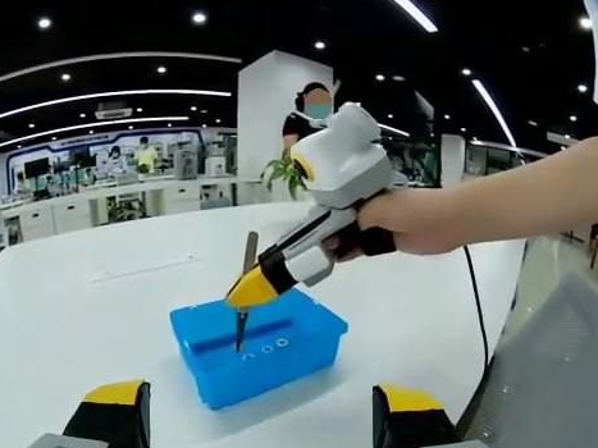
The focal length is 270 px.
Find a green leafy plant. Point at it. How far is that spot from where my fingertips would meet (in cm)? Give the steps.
Where the fingertips would meet: pixel (273, 381), depth ≈ 11.6 cm
Green leafy plant: pixel (282, 169), depth ≈ 78.8 cm
Forward = object depth - fingertip depth = 78.8 - 11.6 = 67.2 cm
Right of the fingertips ≈ 4.5 cm
Down from the fingertips ≈ -31.5 cm
Total distance = √(forward² + right² + down²) = √(67.2² + 4.5² + (-31.5)²) = 74.4 cm
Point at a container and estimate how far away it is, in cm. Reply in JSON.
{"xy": [293, 333], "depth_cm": 34.5}
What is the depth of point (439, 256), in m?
0.634
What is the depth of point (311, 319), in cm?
32.7
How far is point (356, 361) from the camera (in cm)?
29.1
